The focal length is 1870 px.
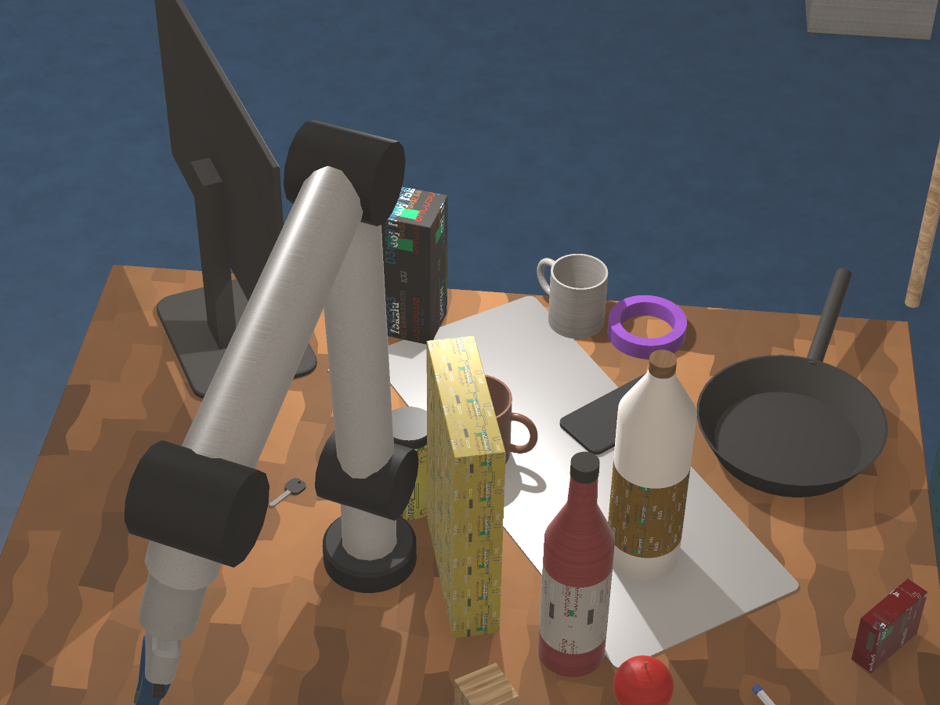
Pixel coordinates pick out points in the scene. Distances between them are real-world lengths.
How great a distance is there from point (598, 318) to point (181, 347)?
56.0cm

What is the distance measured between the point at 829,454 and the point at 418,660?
0.61 m

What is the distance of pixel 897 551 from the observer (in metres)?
2.25

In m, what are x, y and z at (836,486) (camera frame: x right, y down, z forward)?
(0.450, 0.164, 2.304)

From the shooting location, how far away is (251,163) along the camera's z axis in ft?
7.07

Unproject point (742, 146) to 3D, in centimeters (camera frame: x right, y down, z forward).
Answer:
(57.7, -43.7, 397.2)

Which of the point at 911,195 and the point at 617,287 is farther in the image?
the point at 911,195

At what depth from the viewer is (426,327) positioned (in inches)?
98.53

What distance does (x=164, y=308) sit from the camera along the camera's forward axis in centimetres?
256.3

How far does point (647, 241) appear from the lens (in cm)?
372.1

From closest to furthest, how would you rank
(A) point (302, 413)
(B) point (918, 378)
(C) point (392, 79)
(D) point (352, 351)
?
1. (D) point (352, 351)
2. (A) point (302, 413)
3. (B) point (918, 378)
4. (C) point (392, 79)

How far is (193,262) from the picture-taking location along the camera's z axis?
3.65m

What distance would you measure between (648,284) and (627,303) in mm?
1068

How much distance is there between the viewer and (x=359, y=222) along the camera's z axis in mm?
1796

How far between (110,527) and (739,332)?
2.900 ft

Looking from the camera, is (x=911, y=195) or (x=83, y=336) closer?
(x=83, y=336)

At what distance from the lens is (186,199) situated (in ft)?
12.49
